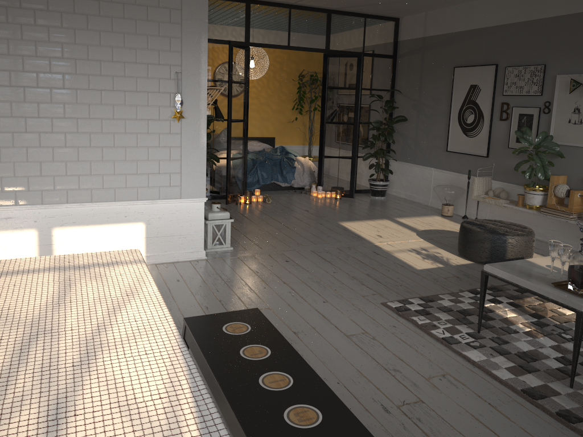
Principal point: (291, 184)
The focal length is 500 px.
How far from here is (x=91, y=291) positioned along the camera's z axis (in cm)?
190

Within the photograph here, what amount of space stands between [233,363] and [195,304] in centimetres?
179

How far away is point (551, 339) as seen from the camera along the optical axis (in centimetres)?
336

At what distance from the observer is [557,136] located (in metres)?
5.84

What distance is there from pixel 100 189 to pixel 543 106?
16.6 feet

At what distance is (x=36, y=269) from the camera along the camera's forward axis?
2.11m

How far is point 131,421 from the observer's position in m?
1.15

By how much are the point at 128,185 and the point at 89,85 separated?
90cm

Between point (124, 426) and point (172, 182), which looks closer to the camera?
point (124, 426)

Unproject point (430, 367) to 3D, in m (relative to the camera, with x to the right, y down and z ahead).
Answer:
(0.82, 1.09, 2.98)

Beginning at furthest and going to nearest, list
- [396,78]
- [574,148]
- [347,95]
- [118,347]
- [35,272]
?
[396,78]
[347,95]
[574,148]
[35,272]
[118,347]

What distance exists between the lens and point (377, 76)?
8539 mm

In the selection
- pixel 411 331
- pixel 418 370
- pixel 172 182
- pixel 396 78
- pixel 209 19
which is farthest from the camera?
pixel 396 78

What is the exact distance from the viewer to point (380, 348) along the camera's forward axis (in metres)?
3.19

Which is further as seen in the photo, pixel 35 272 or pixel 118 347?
pixel 35 272

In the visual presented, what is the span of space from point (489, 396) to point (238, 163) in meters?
5.42

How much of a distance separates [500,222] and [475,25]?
121 inches

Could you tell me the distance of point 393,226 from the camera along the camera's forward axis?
6442 mm

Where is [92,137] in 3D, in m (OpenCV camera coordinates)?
(-1.68, -0.39, 4.25)

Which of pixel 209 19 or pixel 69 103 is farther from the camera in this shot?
pixel 209 19

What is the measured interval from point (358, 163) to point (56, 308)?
7.24 metres

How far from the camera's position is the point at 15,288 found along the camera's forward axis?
190cm

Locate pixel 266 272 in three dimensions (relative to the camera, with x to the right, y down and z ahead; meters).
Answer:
(-0.23, 0.80, 4.51)
